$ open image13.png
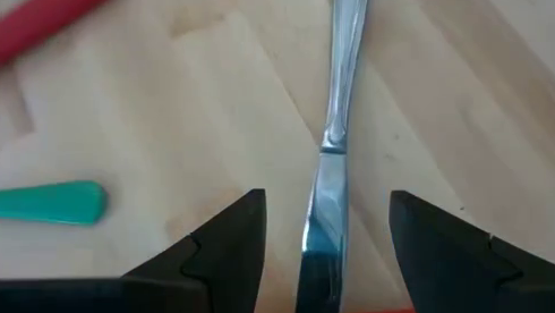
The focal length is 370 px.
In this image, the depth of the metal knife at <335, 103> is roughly 18.8 centimetres.
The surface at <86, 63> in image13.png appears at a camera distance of 21.1 centimetres.
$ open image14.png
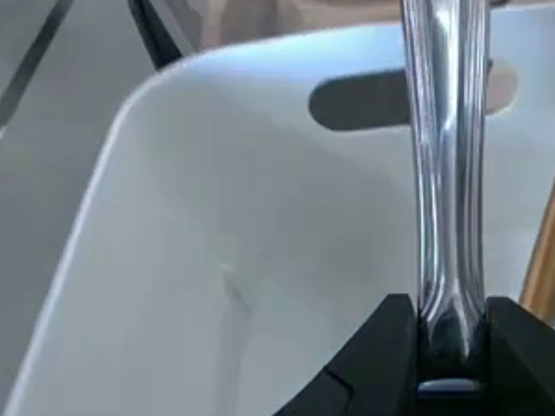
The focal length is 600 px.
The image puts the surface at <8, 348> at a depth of 138.2 centimetres.
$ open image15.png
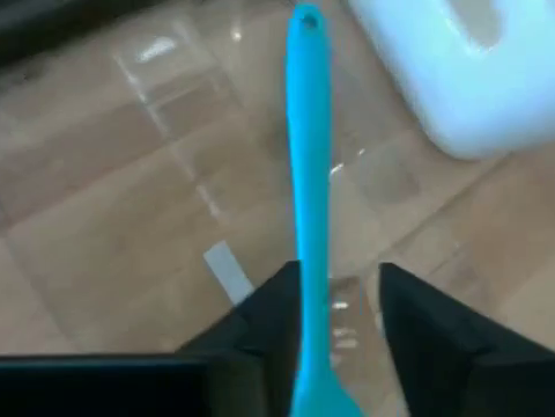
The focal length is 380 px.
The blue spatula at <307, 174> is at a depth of 14.6 centimetres.
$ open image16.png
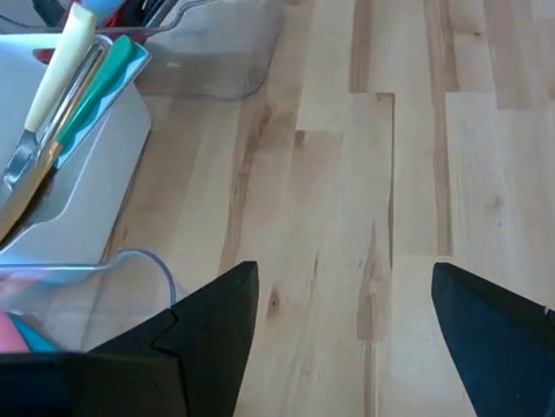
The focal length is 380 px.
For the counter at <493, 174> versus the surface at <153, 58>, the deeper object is the surface at <153, 58>.
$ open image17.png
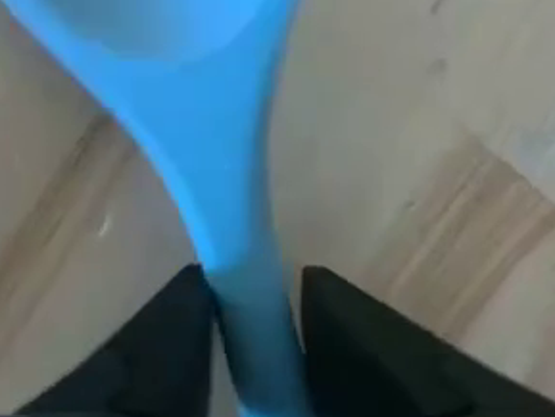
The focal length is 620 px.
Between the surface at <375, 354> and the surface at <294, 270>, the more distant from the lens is the surface at <294, 270>.
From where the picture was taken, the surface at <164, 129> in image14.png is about 14.9 centimetres away.
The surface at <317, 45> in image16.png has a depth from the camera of 37.9 centimetres.
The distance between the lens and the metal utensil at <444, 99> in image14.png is 11.0 centimetres.
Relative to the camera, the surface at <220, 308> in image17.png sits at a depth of 9.3 centimetres.
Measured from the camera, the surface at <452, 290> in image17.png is 10.5 centimetres away.
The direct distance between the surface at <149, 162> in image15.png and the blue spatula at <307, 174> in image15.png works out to 6.0 centimetres.
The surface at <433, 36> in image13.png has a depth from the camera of 19.2 centimetres.
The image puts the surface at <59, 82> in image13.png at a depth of 21.0 centimetres.
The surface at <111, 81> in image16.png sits 30.6 centimetres from the camera.
